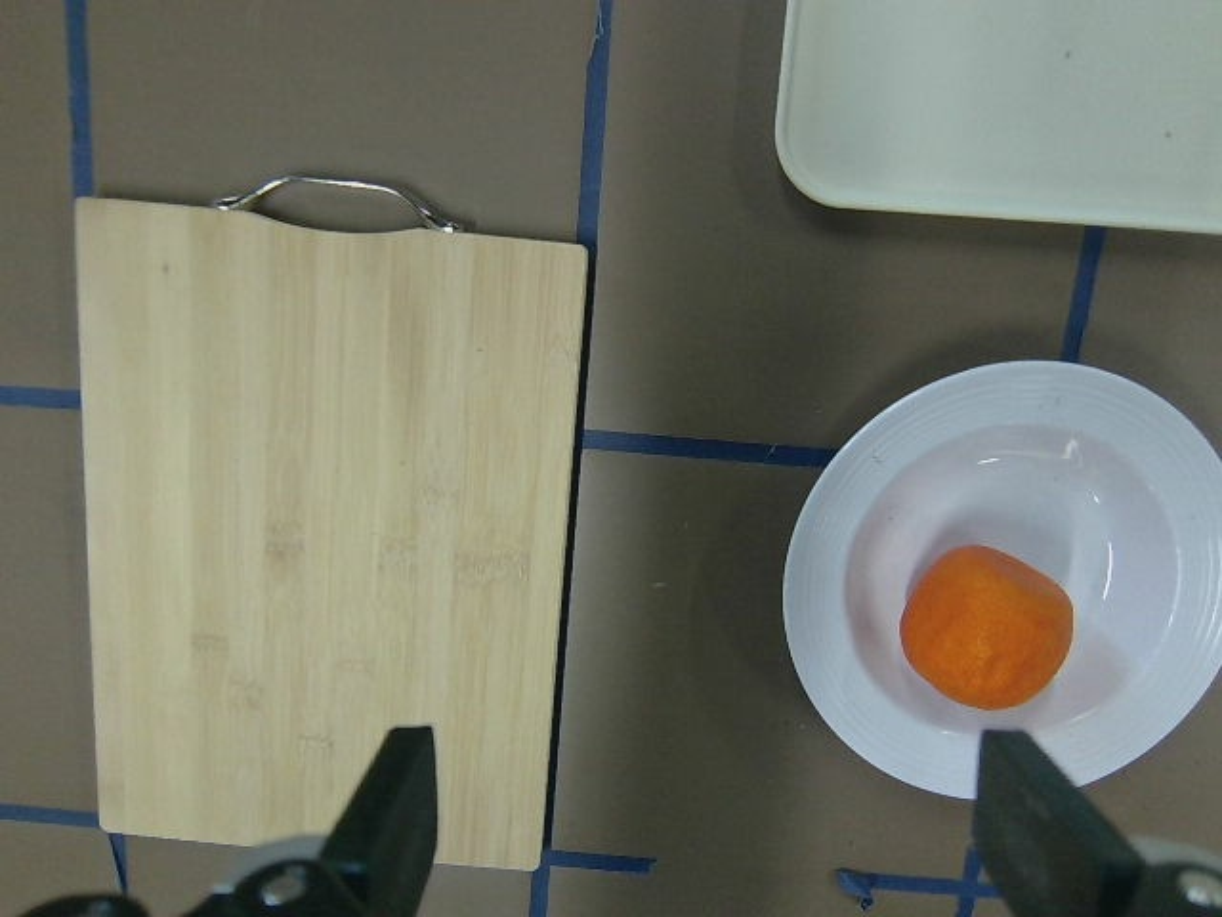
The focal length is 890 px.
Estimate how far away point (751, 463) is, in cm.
45.1
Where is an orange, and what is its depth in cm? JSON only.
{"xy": [988, 627], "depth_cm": 39.7}
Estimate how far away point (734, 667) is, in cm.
47.4
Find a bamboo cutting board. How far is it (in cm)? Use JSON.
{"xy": [327, 518], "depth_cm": 44.7}
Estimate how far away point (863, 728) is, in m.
0.448
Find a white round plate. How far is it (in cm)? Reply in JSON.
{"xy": [831, 612], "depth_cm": 43.6}
